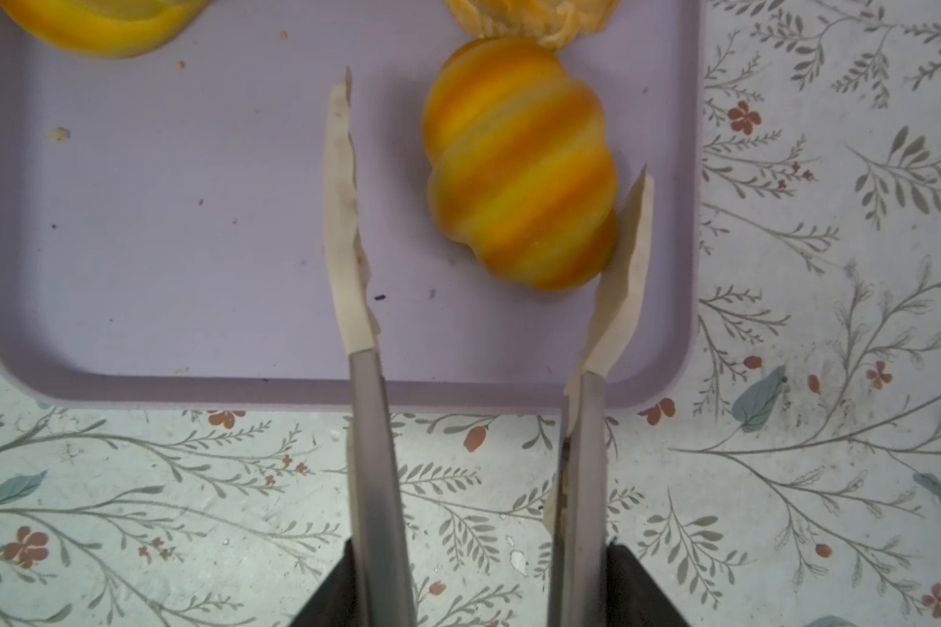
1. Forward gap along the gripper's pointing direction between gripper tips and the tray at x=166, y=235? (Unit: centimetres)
10.0 centimetres
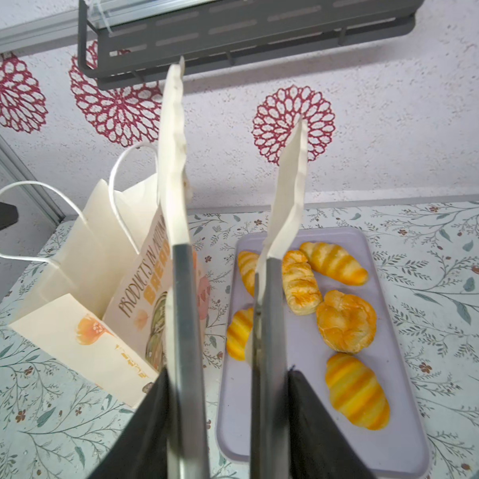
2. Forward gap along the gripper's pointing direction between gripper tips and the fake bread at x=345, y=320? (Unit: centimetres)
24.0 centimetres
